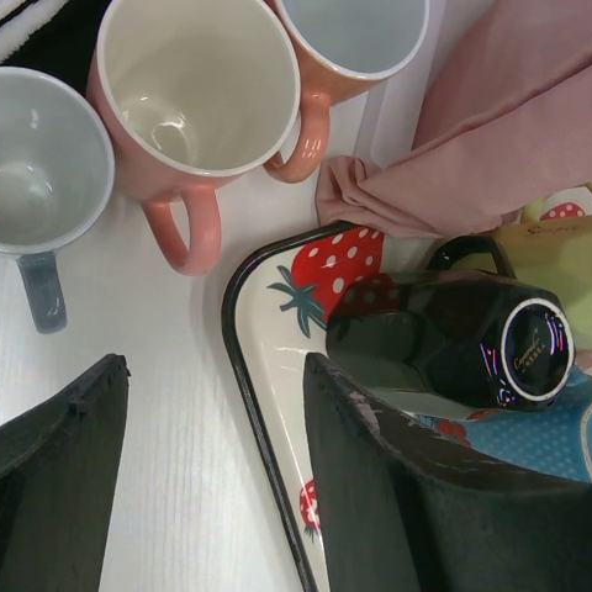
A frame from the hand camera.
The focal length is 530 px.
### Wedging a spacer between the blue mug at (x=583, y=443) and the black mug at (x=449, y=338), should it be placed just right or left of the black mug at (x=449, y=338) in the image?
right

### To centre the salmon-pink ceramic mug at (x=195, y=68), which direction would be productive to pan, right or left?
left

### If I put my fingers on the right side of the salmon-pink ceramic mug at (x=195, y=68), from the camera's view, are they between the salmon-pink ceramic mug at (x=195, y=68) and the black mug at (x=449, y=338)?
yes

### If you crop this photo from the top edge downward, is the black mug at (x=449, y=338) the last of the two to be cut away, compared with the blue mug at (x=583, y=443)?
no

